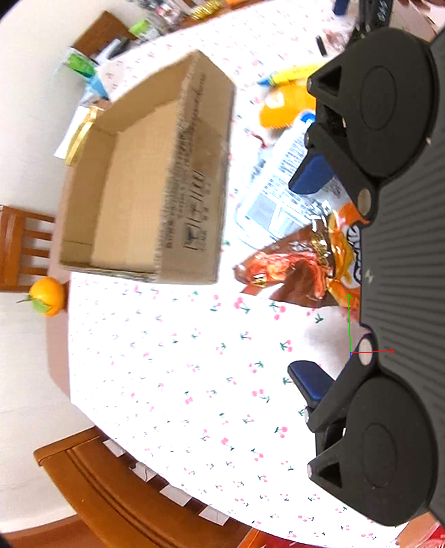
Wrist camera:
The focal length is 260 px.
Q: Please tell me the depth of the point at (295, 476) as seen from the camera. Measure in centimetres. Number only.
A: 17.8
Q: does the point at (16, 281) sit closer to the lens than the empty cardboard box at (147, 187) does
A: no
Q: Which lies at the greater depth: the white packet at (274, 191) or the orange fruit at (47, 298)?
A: orange fruit
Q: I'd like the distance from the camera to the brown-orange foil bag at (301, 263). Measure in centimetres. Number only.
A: 16.7
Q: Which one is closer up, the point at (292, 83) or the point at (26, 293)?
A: point at (292, 83)
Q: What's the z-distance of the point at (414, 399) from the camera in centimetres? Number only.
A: 3.9
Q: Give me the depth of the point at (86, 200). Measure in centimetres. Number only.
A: 34.0
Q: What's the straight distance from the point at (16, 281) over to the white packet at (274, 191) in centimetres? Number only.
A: 115.1
